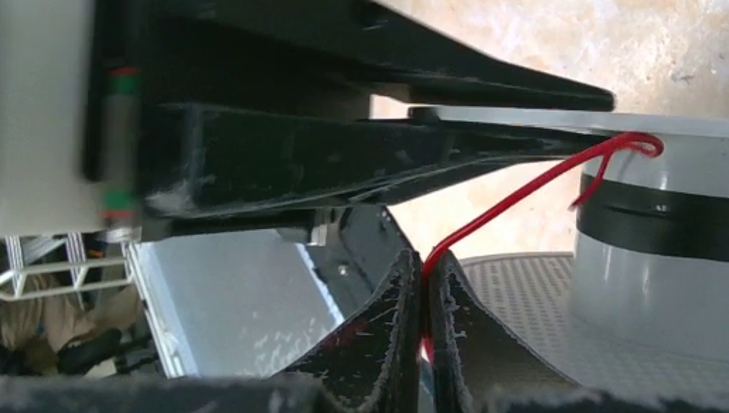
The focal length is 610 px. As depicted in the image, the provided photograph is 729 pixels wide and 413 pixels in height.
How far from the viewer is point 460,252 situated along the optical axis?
434 mm

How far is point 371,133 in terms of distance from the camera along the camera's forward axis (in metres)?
0.147

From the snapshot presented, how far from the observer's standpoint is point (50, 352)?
2.945 meters

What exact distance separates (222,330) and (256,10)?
0.708 meters

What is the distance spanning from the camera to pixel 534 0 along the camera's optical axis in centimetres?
36.1

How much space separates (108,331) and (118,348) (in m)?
0.107

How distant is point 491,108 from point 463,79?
11 millimetres

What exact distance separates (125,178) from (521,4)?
0.307 meters

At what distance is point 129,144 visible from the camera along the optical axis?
5.02 inches

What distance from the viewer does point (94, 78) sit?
5.00 inches

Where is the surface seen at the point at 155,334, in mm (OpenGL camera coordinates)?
(-322, -199, -1018)

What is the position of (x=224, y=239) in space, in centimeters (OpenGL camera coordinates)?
(-16.5, -3.9, -76.8)

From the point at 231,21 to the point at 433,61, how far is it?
0.169 feet

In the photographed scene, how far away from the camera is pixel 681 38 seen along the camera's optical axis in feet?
0.942

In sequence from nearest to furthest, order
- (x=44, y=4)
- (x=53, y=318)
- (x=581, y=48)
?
(x=44, y=4) → (x=581, y=48) → (x=53, y=318)

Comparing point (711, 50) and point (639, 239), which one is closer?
point (639, 239)

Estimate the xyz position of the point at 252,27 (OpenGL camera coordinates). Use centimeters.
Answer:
(-2.2, 3.6, -12.6)

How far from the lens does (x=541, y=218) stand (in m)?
0.373

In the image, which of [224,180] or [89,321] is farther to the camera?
[89,321]

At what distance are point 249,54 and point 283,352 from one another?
0.556 m

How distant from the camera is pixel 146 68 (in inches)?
4.86

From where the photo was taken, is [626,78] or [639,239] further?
[626,78]

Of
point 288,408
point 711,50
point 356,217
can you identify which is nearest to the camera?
point 288,408
